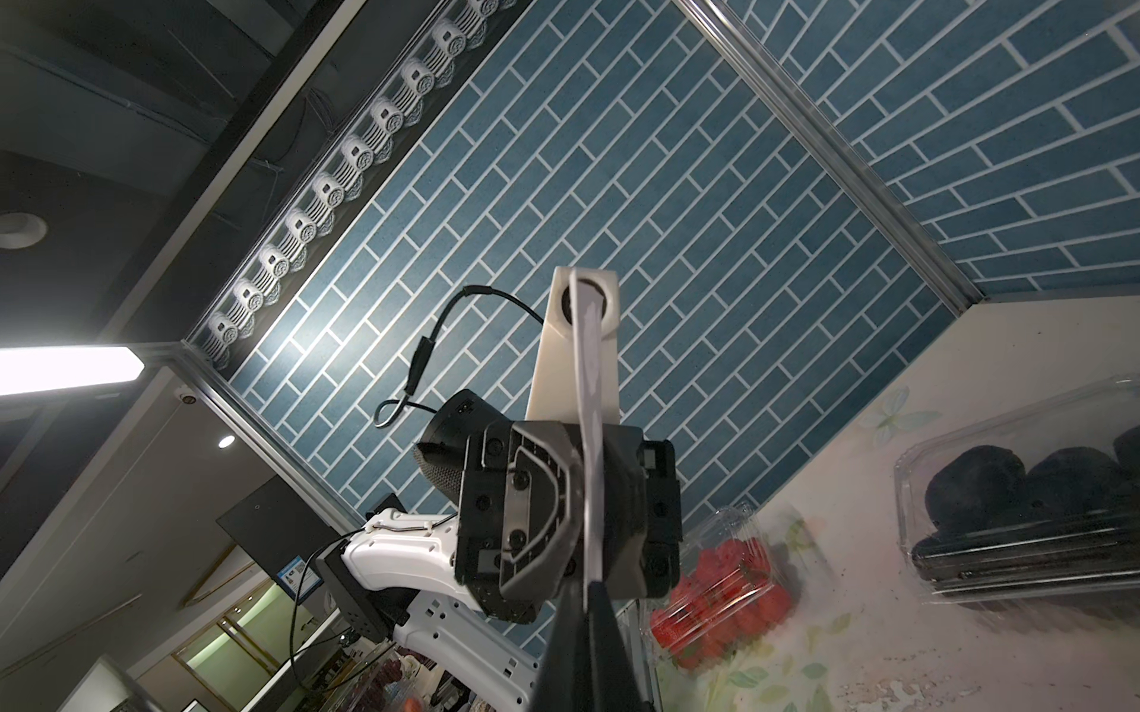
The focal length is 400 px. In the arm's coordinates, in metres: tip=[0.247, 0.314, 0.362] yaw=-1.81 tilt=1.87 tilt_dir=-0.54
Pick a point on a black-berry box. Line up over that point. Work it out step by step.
Black-berry box: pixel (1017, 493)
Going straight down, the gripper lands: below the image
Error right in the image ≈ 0.220 m
Error up in the image ≈ 0.230 m
Image right, in the arm's axes = (cos(yaw), sin(yaw)) = (cos(-1.81), sin(-1.81)) = (-0.237, -0.972)
Image up, in the arm's axes = (-sin(yaw), cos(yaw)) = (0.972, -0.237)
Move = error right × image right + error up × image up = 0.220 × (-0.237, -0.972) + 0.230 × (0.972, -0.237) = (0.171, -0.268) m
Goal = tip + move = (0.247, 0.314) + (0.171, -0.268) = (0.418, 0.046) m
Length of the move = √(0.171² + (-0.268)²) = 0.318 m
Lined up before the move (within 0.02 m)? 0.318 ≥ 0.02, so no
